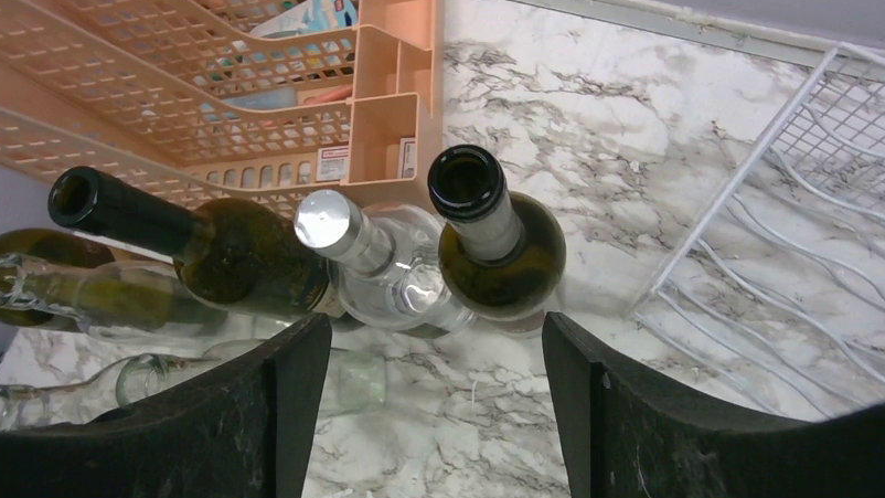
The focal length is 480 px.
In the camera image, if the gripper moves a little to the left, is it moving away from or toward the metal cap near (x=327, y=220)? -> toward
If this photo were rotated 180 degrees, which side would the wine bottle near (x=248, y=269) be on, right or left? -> right
